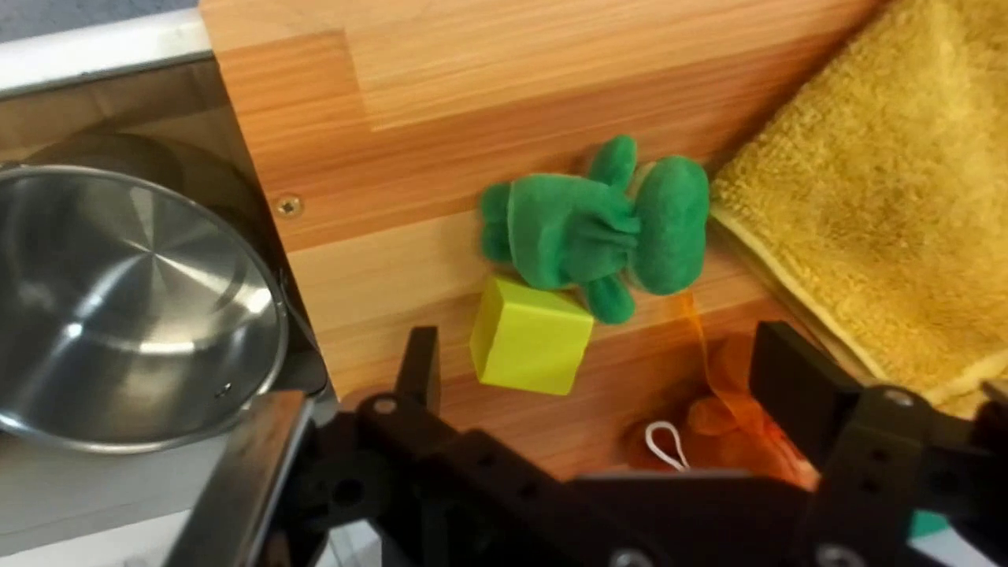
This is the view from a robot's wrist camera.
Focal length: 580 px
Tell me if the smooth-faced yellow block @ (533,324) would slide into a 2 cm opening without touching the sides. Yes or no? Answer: No.
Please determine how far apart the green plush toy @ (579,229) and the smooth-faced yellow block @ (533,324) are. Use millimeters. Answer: The distance is about 33 mm.
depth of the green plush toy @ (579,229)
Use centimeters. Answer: Somewhere near 17.7 cm.
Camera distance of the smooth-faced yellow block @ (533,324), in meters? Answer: Somewhere near 0.181 m.
